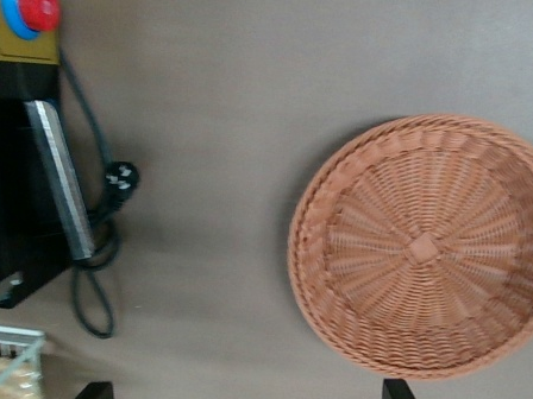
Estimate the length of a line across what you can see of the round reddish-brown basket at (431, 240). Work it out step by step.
Physical size ≈ 28.9 cm
Opposite edges: (430, 115), (430, 378)
Size in the image = 378 - 115 = 263 px
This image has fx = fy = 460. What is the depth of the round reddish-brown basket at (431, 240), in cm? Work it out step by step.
Distance = focal length * physical size / size in the image = 460 * 28.9 / 263 = 50.5 cm
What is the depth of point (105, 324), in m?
0.584
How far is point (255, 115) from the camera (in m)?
0.494
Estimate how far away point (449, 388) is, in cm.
59.3
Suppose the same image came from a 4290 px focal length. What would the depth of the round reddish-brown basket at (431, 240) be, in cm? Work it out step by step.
Distance = focal length * physical size / size in the image = 4290 * 28.9 / 263 = 471.4 cm
